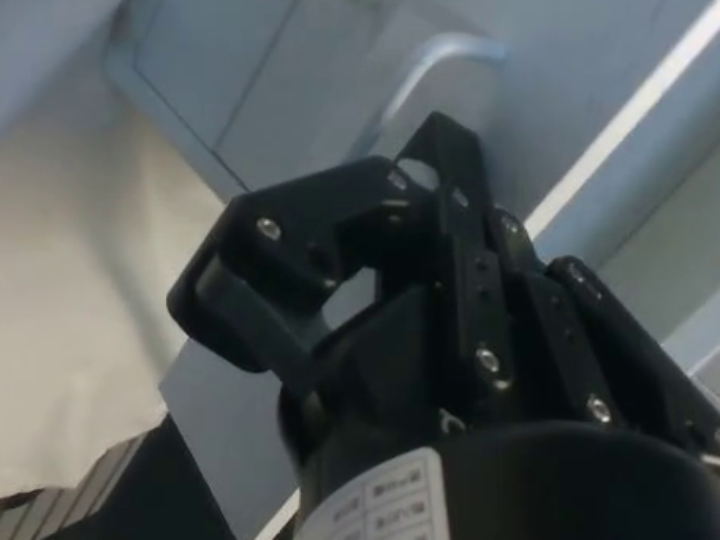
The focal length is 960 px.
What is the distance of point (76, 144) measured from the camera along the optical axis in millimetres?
586

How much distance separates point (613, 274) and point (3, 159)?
0.35 metres

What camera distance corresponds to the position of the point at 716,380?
52.39 inches

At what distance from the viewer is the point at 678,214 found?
1.233ft

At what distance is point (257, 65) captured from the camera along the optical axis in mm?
486

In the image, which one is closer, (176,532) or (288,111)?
(288,111)

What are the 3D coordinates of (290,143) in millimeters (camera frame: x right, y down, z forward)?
(-35, -63, 482)

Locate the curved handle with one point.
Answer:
(439, 59)

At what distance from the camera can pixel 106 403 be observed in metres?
0.91

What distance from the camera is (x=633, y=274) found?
390mm

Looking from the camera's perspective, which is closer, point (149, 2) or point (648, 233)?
point (648, 233)

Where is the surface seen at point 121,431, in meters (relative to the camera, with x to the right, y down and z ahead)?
(-0.252, 0.170, 1.000)

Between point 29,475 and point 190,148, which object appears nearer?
point 190,148

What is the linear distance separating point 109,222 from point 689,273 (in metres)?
0.43

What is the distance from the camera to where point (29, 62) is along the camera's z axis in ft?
1.60

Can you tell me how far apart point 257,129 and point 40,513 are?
0.71 m

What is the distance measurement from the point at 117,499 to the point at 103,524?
1.36 inches

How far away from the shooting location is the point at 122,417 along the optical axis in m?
0.97
